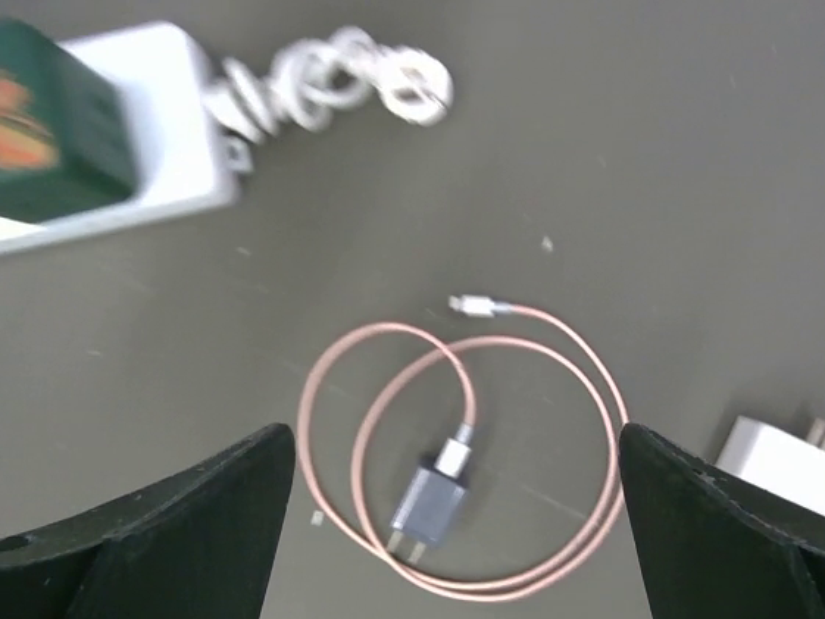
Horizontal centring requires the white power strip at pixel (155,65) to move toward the right.
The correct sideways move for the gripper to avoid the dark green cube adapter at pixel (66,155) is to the right.
